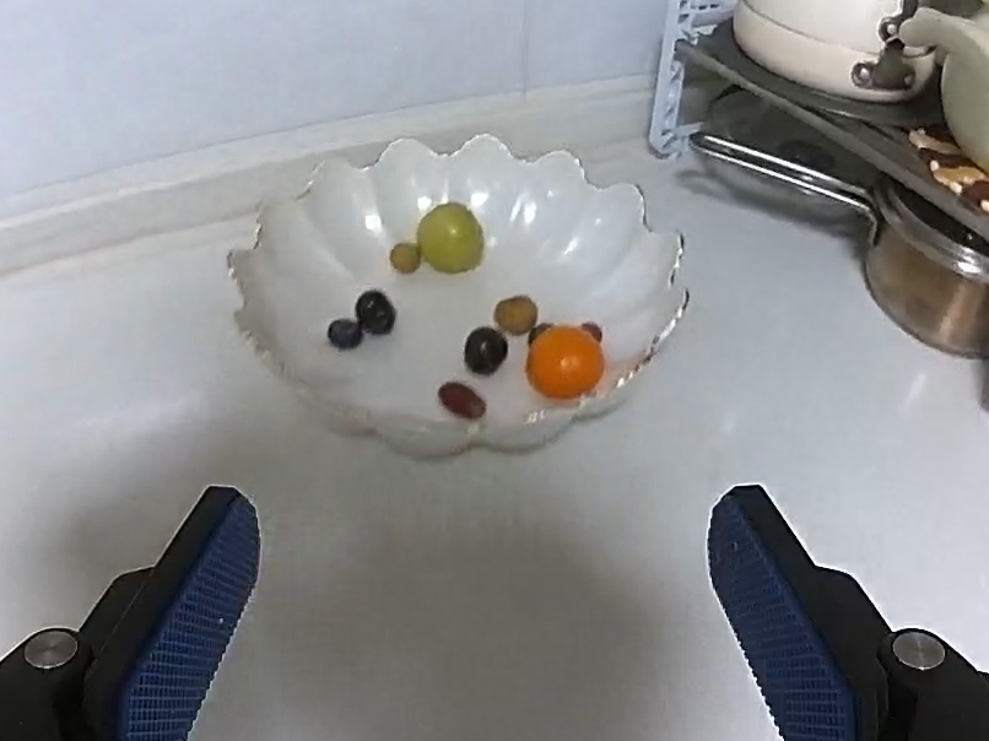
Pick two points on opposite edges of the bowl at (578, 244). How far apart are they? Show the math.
True size ≈ 26.9 cm
Opposite edges: (237, 312), (675, 279)
Size in pixels = sqrt((675 - 237)^2 + (312 - 279)^2) = 439 px
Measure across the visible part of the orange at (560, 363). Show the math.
True size ≈ 4.4 cm
Opposite edges: (527, 363), (604, 363)
Size in pixels = 604 - 527 = 77 px
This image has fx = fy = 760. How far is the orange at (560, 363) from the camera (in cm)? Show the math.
Depth = focal length * true size / size in pixels = 760 * 4.4 / 77 = 43.4 cm
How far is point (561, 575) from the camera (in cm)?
36.3
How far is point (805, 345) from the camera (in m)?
0.50
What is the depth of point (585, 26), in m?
0.65
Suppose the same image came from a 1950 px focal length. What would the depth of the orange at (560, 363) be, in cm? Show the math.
Depth = focal length * true size / size in pixels = 1950 * 4.4 / 77 = 111.4 cm
